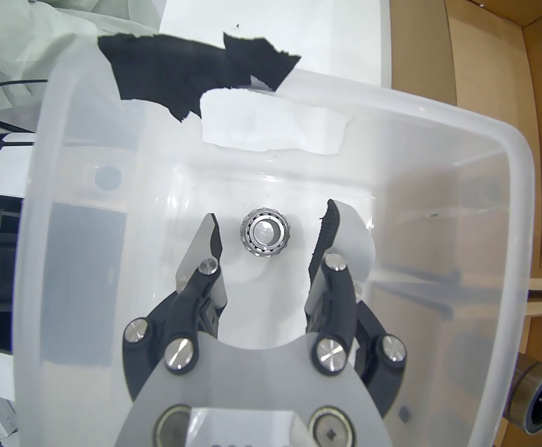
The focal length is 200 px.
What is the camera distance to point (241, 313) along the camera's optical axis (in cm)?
15.9

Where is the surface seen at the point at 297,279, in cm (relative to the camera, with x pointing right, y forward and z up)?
(2.6, 16.4, -5.1)

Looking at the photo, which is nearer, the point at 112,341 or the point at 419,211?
the point at 419,211

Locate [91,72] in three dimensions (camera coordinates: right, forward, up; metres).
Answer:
(-0.063, 0.069, 0.053)

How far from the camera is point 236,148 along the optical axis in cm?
13.4

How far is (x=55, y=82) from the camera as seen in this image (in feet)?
0.208

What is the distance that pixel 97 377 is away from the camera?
148 mm

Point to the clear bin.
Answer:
(423,111)

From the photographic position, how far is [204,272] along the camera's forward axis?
8.6 cm

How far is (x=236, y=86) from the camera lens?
7.4 cm

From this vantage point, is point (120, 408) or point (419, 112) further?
point (120, 408)

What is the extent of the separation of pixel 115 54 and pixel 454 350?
197 mm

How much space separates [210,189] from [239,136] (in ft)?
0.201

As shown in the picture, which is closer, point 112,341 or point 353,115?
point 353,115

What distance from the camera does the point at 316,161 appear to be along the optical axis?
138 mm

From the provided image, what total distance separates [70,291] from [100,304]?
0.085 ft

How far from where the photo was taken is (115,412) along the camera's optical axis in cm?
14.7

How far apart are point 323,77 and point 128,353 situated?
0.118 meters
